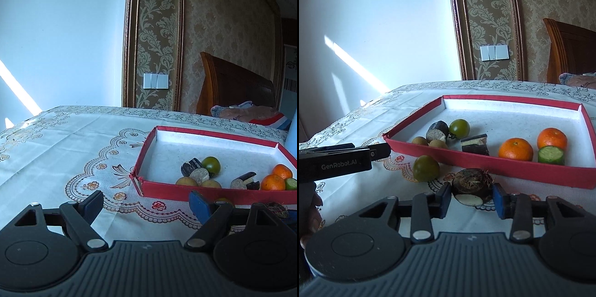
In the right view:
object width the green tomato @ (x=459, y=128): 1.3 inches
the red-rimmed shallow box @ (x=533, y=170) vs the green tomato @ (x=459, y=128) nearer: the red-rimmed shallow box
